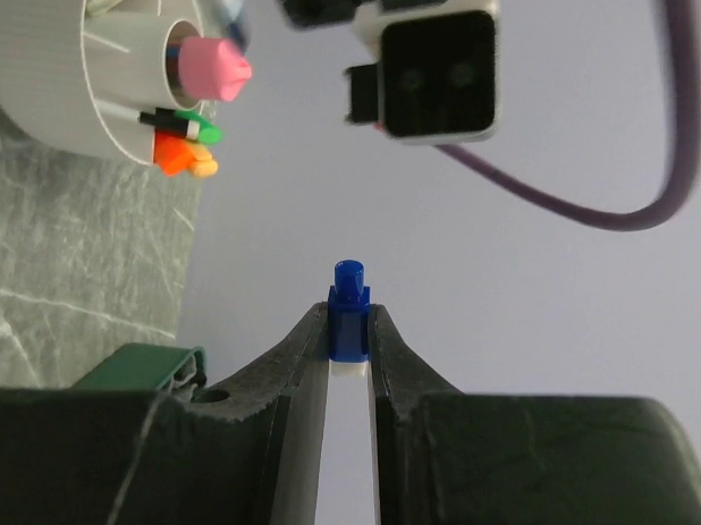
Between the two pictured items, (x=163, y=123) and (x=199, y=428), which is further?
(x=163, y=123)

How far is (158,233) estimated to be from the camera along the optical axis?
536 millimetres

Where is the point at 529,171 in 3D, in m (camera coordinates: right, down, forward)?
(0.235, -0.119, 0.578)

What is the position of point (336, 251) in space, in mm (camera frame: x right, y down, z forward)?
(-19, -15, 601)

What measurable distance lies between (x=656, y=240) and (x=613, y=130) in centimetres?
15.3

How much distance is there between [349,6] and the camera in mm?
129

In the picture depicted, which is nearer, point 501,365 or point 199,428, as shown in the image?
point 199,428

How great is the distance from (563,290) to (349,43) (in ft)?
1.440

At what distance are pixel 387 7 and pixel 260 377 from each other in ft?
0.354

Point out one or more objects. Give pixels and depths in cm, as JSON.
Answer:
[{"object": "white bowl", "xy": [60, 84], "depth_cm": 27.2}]

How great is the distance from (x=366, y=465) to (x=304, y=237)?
12.26 inches

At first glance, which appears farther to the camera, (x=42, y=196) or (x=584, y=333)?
(x=584, y=333)

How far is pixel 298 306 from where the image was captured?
60.4 centimetres

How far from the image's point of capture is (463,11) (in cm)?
14.7

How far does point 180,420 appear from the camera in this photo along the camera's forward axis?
3.8 centimetres

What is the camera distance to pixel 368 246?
1.958ft

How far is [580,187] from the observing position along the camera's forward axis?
56.8 centimetres

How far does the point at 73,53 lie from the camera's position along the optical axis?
10.28 inches
